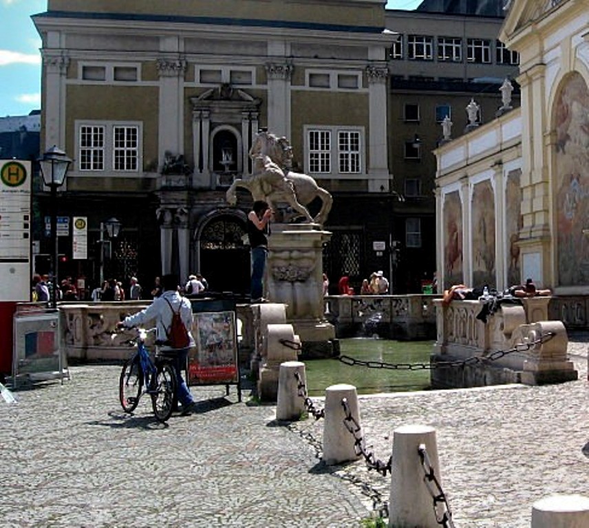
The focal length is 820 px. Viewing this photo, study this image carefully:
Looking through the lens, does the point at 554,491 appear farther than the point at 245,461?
No

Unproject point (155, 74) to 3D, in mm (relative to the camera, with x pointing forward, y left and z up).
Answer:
(43156, 7368, 10025)

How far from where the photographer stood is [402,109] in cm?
5288

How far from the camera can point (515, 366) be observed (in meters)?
11.5

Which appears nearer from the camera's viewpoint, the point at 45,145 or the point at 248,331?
the point at 248,331

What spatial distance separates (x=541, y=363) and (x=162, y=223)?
108 feet

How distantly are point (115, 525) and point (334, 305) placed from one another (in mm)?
18935

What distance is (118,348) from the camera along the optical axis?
1680cm

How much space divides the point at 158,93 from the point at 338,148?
10213mm

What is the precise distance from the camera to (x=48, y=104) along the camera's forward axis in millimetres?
42188

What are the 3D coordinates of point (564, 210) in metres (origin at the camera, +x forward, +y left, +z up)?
(26.38, -8.73, 1.72)

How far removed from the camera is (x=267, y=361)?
35.0 feet

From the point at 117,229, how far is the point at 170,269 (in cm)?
1038

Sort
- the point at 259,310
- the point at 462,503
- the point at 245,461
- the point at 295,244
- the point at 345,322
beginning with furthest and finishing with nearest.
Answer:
the point at 345,322 → the point at 295,244 → the point at 259,310 → the point at 245,461 → the point at 462,503

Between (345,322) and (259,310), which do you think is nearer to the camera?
(259,310)

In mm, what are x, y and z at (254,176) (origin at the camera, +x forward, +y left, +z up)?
(15633, 771, 1681)

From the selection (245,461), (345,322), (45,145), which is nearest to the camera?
(245,461)

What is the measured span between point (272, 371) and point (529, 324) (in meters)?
3.71

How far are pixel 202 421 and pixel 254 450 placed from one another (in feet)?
6.26

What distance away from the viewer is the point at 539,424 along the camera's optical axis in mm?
8281

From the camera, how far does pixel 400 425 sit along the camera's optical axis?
28.0ft

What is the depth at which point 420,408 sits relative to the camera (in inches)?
373

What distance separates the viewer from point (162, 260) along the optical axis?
138ft
